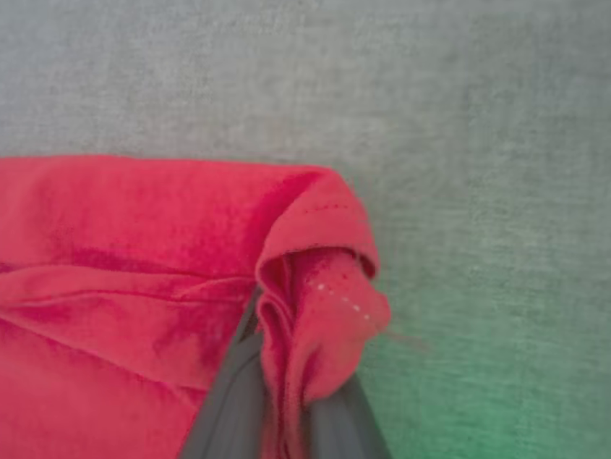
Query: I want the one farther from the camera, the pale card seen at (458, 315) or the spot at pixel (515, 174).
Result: can't see any pale card
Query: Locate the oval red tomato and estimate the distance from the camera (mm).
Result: no oval red tomato visible
